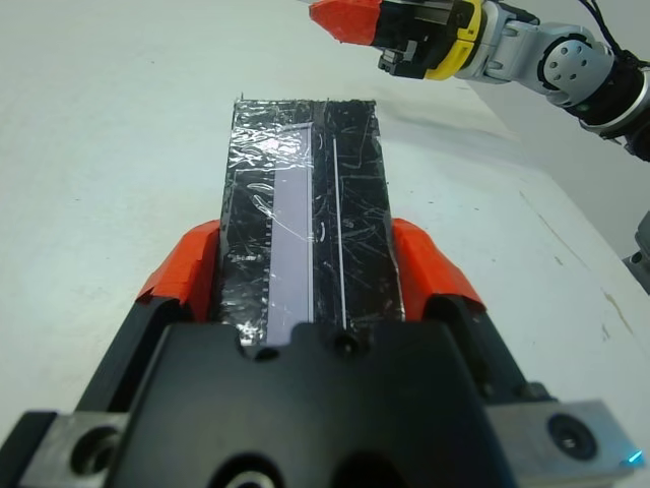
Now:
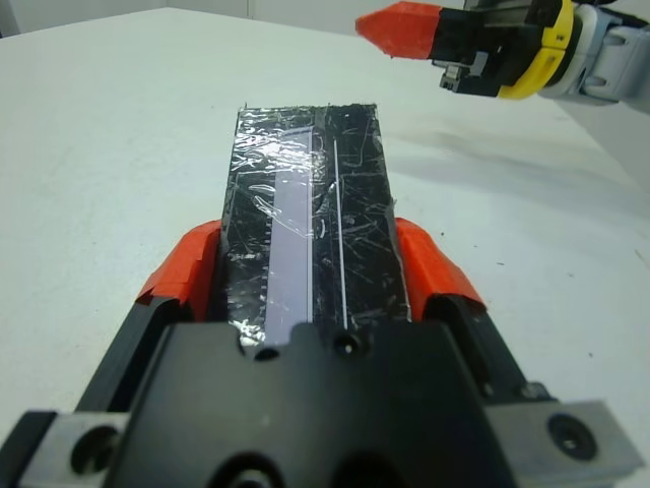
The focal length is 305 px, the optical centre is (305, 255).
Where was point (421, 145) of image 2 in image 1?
hidden
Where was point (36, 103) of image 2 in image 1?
out of view
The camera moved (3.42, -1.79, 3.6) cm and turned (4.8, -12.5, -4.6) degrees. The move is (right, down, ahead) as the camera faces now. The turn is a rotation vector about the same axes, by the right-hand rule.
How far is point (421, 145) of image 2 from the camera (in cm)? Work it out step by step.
Match in image 1: hidden, so can't triangulate
Estimated depth ≈ 25.1 cm
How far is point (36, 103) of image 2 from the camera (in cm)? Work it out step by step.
Match in image 1: out of view, so can't triangulate
Estimated depth ≈ 25.7 cm
